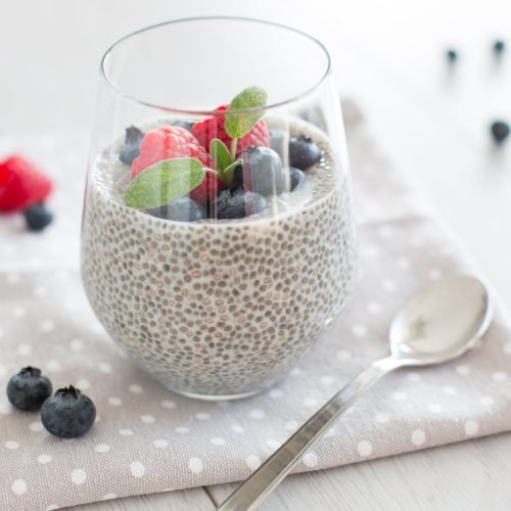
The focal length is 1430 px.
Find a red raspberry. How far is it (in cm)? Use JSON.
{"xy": [176, 149], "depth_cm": 43.3}
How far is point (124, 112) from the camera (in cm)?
45.1
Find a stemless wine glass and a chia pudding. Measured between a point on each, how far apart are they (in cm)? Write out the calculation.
Stemless wine glass: pixel (217, 201), depth ≈ 43.2 cm
Chia pudding: pixel (219, 277), depth ≈ 44.0 cm
Difference in the image plane ≈ 2.3 cm
Depth difference = 44.0 − 43.2 = 0.8 cm
Total distance = √(difference in the image plane² + depth difference²) = √(2.3² + 0.8²) = 2.4 cm
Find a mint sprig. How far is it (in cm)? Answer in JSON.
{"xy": [192, 169], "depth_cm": 42.7}
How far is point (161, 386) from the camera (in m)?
0.491
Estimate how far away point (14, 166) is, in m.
0.604
